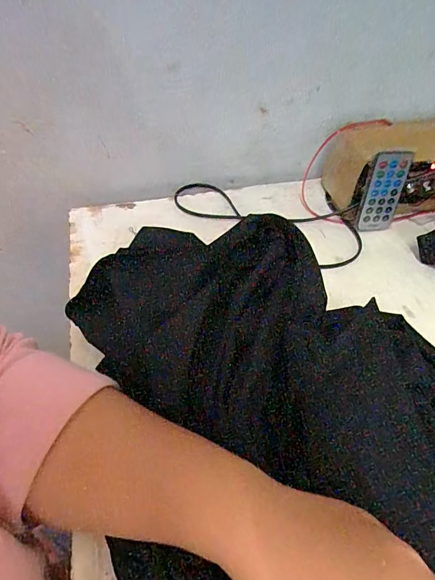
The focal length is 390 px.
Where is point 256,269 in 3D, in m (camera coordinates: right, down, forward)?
(0.031, -0.016, 0.309)

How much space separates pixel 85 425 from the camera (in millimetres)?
229

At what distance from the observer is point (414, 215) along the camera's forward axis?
44.1 centimetres

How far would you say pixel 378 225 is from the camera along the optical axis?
43.2 centimetres

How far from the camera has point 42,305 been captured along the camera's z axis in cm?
54.9

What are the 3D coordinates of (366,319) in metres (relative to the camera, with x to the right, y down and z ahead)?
(0.121, 0.024, 0.316)

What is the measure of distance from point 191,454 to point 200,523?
35 millimetres

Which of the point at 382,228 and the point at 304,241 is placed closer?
the point at 304,241

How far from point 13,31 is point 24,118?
0.493 feet

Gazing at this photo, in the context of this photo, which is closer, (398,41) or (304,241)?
(304,241)

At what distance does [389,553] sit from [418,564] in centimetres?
1.3

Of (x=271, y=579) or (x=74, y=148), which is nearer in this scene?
(x=271, y=579)

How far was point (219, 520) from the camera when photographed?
0.210 metres

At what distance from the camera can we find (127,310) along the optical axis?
12.32 inches

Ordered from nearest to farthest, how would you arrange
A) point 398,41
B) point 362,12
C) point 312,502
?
point 312,502 → point 362,12 → point 398,41

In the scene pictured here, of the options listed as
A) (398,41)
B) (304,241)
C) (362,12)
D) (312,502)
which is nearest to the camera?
(312,502)

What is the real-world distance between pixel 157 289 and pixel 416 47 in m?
0.384

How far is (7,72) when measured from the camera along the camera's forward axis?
11.54 inches

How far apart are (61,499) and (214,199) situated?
0.339 m

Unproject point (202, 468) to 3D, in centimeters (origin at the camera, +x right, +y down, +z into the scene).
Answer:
(-0.8, 10.2, 22.3)

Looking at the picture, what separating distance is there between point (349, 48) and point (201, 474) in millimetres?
410

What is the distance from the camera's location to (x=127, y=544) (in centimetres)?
22.1

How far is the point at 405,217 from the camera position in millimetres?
440
